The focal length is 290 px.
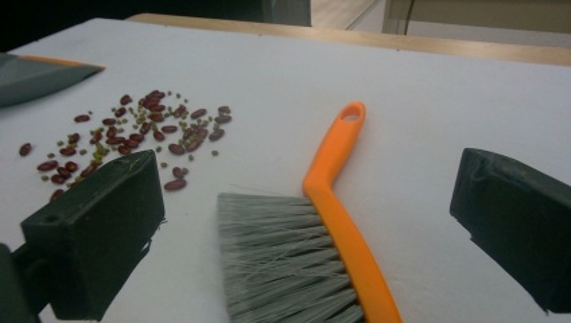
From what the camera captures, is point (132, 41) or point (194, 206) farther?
point (132, 41)

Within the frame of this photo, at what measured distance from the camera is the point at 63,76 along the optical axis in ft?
1.18

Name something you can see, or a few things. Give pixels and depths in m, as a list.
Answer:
- orange-handled brush [337, 202]: 0.181 m

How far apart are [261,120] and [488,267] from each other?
0.670 ft

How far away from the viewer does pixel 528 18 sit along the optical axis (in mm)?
1111

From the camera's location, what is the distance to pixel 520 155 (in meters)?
0.22

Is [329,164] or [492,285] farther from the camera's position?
[329,164]

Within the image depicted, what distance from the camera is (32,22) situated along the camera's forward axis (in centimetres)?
86.0

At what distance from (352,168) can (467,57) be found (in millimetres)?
236

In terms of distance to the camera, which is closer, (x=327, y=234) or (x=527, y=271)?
(x=527, y=271)

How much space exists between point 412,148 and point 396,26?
140.4 centimetres

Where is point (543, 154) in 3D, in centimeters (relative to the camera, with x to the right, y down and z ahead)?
(19.3, -0.5, 21.7)

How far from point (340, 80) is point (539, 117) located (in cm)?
18.1

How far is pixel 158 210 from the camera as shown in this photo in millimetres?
82

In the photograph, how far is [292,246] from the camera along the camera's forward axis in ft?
0.55

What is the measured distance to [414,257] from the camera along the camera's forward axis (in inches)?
6.58

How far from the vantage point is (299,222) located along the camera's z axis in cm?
17.8

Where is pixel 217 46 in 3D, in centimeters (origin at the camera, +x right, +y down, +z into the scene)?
(-9.9, -16.9, 43.0)
